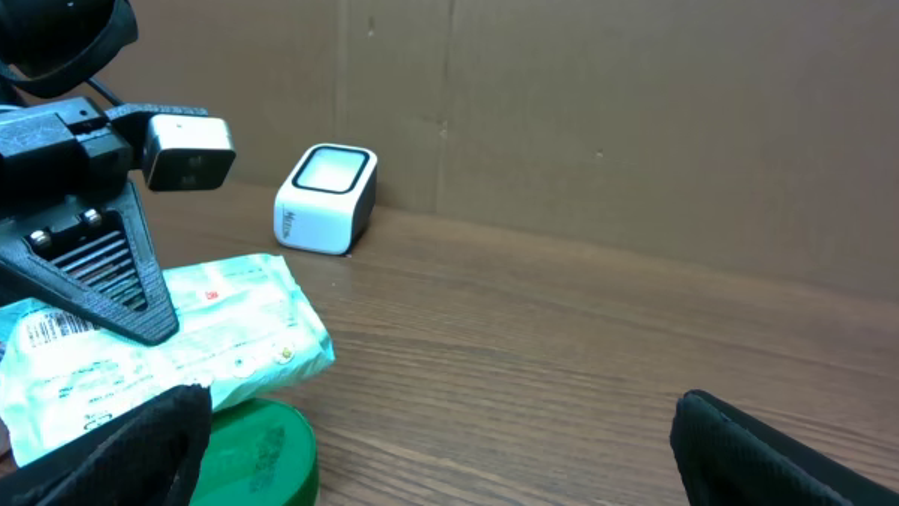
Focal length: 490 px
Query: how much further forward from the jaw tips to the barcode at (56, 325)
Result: Approximately 89 mm
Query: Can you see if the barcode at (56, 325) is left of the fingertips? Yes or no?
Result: Yes
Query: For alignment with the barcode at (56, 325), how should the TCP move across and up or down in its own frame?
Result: Left: 158 mm, down: 44 mm
